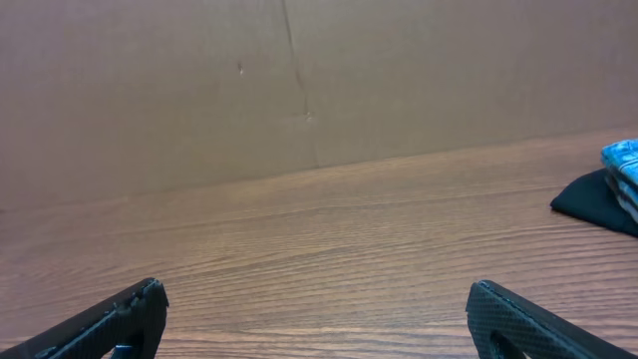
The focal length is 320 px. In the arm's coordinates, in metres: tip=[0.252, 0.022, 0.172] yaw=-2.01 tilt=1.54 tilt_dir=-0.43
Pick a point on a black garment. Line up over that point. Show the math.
Black garment: pixel (585, 200)
Spot straight below the gripper: below the image
Gap right in the image ≈ 0.288 m
Gap up in the image ≈ 0.262 m
Image right, in the arm's axes = (cos(yaw), sin(yaw)) = (cos(-2.01), sin(-2.01)) = (-0.425, -0.905)
Image up, in the arm's axes = (-sin(yaw), cos(yaw)) = (0.905, -0.425)
Move = gap right * image right + gap up * image up = 0.288 * (-0.425, -0.905) + 0.262 * (0.905, -0.425) = (0.115, -0.372) m
Target = tip + move = (0.252, 0.022) + (0.115, -0.372) = (0.367, -0.350) m
Length of the move = sqrt(0.115^2 + (-0.372)^2) = 0.389 m
Already lined up (within 0.02 m)? 0.389 >= 0.02, so no
